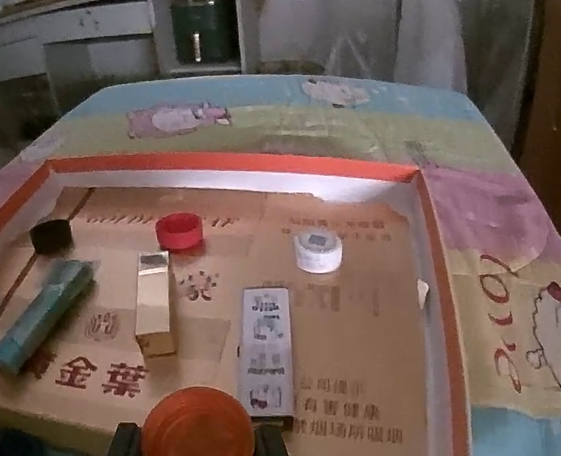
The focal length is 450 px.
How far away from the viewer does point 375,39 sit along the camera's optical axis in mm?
1902

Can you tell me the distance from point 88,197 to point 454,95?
0.488 m

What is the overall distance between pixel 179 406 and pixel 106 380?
11.2cm

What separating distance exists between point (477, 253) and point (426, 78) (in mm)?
1193

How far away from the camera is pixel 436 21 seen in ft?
4.030

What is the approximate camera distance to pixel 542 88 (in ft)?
3.027

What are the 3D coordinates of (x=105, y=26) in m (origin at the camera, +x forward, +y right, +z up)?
(1.540, -0.622, 0.804)

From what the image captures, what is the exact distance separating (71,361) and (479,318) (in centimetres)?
22.9

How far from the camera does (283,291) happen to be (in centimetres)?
23.6

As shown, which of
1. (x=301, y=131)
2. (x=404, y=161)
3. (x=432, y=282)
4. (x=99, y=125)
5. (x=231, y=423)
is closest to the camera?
(x=231, y=423)

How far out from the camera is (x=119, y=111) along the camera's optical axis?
53.7cm

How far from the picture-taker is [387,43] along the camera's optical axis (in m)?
1.902

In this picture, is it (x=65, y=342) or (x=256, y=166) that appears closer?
(x=65, y=342)

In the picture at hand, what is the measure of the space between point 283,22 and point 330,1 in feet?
0.764

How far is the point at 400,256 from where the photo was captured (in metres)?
0.276

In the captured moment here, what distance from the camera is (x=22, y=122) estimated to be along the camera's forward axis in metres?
1.877

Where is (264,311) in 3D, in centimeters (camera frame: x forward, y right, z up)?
(22.4, -0.8, -4.1)

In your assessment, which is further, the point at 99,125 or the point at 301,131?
the point at 99,125

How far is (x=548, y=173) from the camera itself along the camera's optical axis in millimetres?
888

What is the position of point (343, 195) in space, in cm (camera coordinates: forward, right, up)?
(33.1, 4.6, 2.4)

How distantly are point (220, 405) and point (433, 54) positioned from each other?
1.401 m

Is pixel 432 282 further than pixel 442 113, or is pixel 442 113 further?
pixel 442 113

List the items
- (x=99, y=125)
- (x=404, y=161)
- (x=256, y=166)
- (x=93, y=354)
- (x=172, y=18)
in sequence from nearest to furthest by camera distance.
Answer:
(x=93, y=354)
(x=256, y=166)
(x=404, y=161)
(x=99, y=125)
(x=172, y=18)
